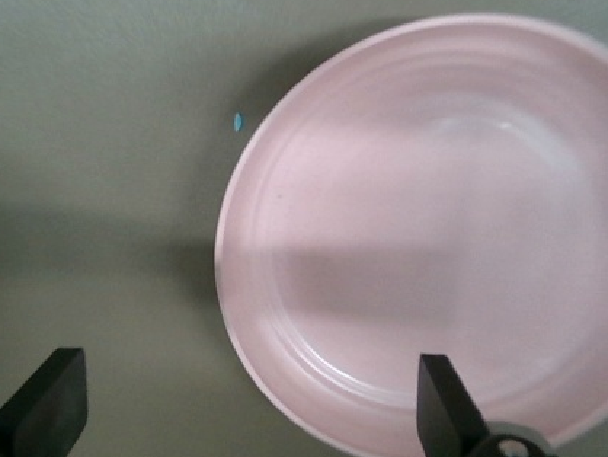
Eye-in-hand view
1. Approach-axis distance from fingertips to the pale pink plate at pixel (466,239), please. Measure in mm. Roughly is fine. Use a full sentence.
In the gripper's forward direction, the gap from the tips to the pale pink plate at pixel (466,239) measures 97 millimeters.
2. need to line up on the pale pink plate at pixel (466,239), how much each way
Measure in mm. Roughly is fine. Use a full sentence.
In the wrist camera view, aligning the jaws with the pale pink plate at pixel (466,239) takes a move of 92 millimeters right and 22 millimeters up.
